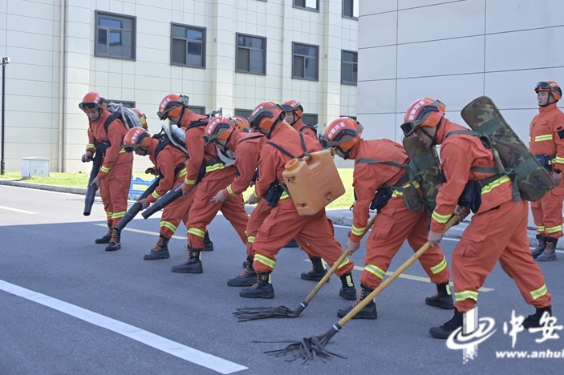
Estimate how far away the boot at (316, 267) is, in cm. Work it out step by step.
Edge pixels: (319, 257), (306, 280)
Physical size ≈ 22.2 cm
Size in the image = √((319 − 306)² + (280 − 257)²) = 26 px
Focal length ≈ 730 px
Distance = focal length × physical size ÷ size in the image = 730 × 22.2 ÷ 26 = 623.3 cm
